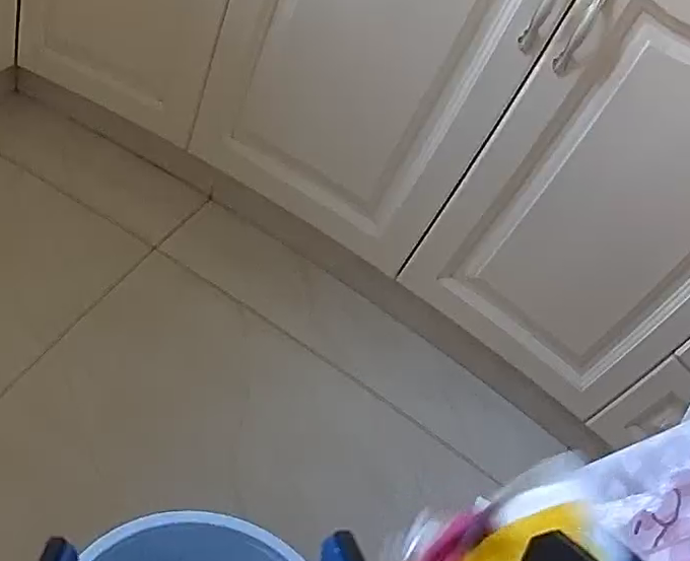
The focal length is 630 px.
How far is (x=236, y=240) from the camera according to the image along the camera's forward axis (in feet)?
3.469

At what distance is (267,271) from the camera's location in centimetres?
104.0

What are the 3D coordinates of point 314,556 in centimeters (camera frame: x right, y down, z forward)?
(-3.1, 35.5, 75.7)

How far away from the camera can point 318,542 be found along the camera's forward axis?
770mm

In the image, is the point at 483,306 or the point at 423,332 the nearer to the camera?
the point at 483,306

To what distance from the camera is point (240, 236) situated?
1.067m

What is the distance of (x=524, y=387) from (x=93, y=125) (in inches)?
35.69

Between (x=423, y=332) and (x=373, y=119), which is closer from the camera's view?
(x=373, y=119)

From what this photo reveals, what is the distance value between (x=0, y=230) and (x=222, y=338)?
399mm

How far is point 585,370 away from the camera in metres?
0.955

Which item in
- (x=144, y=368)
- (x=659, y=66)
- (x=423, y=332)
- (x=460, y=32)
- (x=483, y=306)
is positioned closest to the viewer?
(x=659, y=66)

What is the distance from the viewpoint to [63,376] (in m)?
0.772

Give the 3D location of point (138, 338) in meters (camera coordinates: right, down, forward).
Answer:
(-0.295, 0.080, 0.860)

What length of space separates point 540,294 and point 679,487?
629 millimetres

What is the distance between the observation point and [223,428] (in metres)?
0.823

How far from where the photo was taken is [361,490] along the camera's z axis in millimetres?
846

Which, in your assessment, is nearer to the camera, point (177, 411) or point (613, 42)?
point (613, 42)

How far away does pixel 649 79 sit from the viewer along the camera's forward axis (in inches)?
26.73

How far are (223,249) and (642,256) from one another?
0.661 m

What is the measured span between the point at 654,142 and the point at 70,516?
86.6cm

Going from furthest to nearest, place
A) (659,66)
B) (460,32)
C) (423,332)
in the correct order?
(423,332), (460,32), (659,66)

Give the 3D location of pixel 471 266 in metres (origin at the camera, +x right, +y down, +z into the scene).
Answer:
(0.194, -0.026, 0.948)

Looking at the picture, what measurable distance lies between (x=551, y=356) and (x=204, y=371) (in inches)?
21.52
